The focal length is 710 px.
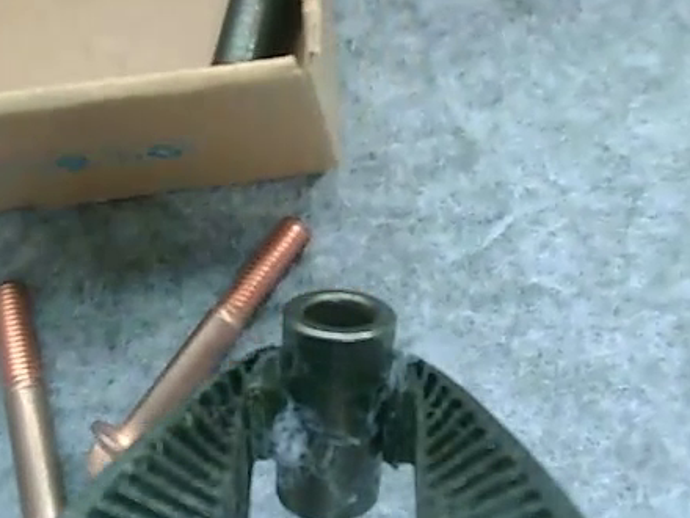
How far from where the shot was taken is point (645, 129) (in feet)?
0.587

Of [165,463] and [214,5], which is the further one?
[214,5]

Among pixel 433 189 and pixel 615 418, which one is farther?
pixel 433 189

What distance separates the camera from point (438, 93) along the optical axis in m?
0.192

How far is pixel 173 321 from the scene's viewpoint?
18.9 centimetres

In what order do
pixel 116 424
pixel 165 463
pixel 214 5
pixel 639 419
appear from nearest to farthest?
pixel 165 463
pixel 639 419
pixel 116 424
pixel 214 5

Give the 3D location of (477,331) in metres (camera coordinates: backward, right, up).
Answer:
(-0.174, 0.033, -0.018)

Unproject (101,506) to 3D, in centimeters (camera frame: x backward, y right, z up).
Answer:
(-8.7, -2.9, -3.0)

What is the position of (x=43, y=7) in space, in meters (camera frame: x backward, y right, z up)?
(-0.219, -0.093, 0.077)

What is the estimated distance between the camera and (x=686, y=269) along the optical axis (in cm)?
16.9

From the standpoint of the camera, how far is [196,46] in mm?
207

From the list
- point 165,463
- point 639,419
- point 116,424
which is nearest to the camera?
point 165,463

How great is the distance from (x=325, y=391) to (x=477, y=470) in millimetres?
26

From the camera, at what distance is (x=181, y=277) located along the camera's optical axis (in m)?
0.191

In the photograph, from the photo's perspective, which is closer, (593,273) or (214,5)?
(593,273)

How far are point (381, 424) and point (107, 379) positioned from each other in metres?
0.099

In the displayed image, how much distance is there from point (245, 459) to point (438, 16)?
0.140m

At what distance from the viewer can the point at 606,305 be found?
0.170 meters

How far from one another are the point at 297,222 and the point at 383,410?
8.0 centimetres

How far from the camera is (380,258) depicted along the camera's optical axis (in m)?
0.183

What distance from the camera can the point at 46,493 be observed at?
173 millimetres

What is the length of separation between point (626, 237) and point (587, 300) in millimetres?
19

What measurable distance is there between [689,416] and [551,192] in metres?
0.062
